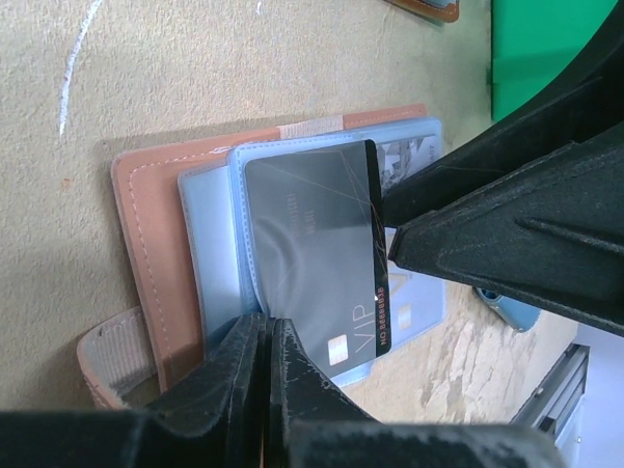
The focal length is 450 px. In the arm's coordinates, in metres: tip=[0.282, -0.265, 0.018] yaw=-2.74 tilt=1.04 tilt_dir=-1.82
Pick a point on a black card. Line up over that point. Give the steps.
Black card: at (312, 239)
Spot straight below the gripper: (247, 320)
Error right in the picture ≈ 0.013 m
Error up in the picture ≈ 0.029 m
Picture right, in the arm's axes = (cos(yaw), sin(yaw)) = (cos(-2.74), sin(-2.74)) = (-0.920, -0.391)
Picture up, in the arm's axes = (-sin(yaw), cos(yaw)) = (0.391, -0.920)
Move = error right × picture right + error up × picture up = 0.013 × (-0.920, -0.391) + 0.029 × (0.391, -0.920) = (-0.001, -0.032) m
New position = tip + move = (0.282, -0.265) + (-0.001, -0.032) = (0.281, -0.297) m
Distance to move = √((-0.001)² + (-0.032)²) = 0.032 m
Already lined up (within 0.02 m)? 0.032 ≥ 0.02, so no
